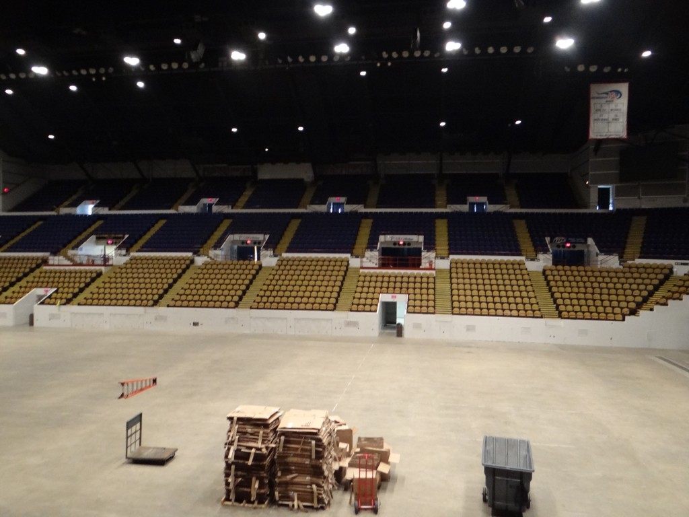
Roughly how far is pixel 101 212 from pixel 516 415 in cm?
3403

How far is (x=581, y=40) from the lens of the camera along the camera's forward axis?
17.7 metres

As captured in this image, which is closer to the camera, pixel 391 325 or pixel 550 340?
pixel 550 340

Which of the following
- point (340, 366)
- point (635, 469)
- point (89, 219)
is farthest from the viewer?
point (89, 219)

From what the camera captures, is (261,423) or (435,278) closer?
(261,423)

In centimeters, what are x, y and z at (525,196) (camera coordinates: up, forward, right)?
(433, 3059, 1258)

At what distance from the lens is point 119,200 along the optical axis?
35.7 m

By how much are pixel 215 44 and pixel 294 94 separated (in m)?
6.84

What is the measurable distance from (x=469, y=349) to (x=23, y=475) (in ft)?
47.9

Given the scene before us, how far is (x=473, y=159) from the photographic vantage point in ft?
109

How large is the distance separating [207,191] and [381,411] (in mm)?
28965

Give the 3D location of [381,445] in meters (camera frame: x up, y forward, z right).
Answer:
(-3.17, 7.43, 0.62)

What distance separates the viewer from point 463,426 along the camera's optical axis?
941cm

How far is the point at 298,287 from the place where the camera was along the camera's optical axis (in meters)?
22.8

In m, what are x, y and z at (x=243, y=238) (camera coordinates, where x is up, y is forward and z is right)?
(1.34, 29.58, -6.82)

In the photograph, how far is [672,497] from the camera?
664cm

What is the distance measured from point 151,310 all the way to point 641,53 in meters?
25.0

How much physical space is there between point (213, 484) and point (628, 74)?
2282 centimetres

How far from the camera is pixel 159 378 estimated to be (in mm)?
12992

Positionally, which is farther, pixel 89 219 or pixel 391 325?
pixel 89 219

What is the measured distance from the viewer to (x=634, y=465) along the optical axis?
7637 millimetres

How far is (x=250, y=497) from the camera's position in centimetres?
648

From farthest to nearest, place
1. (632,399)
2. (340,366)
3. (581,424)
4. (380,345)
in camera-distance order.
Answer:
(380,345)
(340,366)
(632,399)
(581,424)
